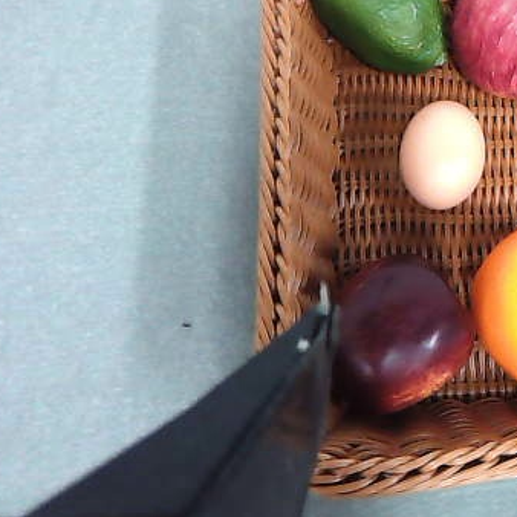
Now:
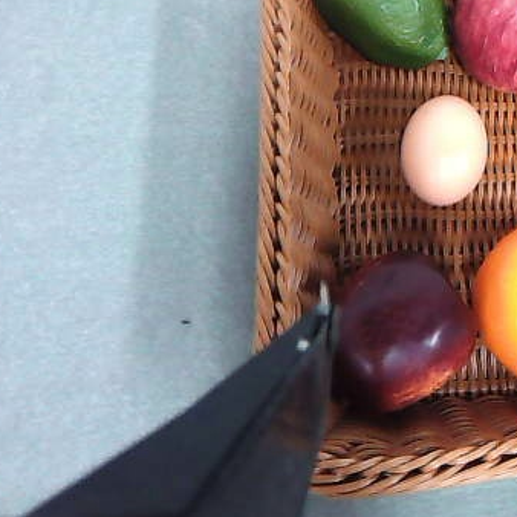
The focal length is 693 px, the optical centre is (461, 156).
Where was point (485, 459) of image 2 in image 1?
[484, 460]
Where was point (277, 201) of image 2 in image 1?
[277, 204]
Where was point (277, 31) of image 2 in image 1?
[277, 37]
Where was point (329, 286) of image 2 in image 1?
[329, 288]
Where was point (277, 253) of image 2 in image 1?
[277, 255]
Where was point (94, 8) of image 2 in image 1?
[96, 15]
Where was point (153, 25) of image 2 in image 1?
[155, 31]
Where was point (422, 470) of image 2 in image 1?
[421, 470]
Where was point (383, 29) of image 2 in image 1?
[382, 35]
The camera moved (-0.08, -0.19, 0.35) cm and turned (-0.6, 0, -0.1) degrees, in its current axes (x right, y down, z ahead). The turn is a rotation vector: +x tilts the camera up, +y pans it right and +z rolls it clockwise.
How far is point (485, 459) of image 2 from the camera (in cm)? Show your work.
Same point in image 1: (484, 460)
Lens distortion: small
Without the rotation = (484, 460) rotated by (0.6, 0, 0.1) degrees = (483, 451)
Disparity in y = 451 - 459 = -8 px, too small to triangulate
Depth ≈ 27.1 cm
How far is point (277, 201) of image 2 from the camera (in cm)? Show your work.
Same point in image 1: (277, 204)
Lens distortion: small
Without the rotation = (277, 204) rotated by (0.6, 0, 0.1) degrees = (277, 196)
Disparity in y = 196 - 201 = -5 px, too small to triangulate
Depth ≈ 30.2 cm
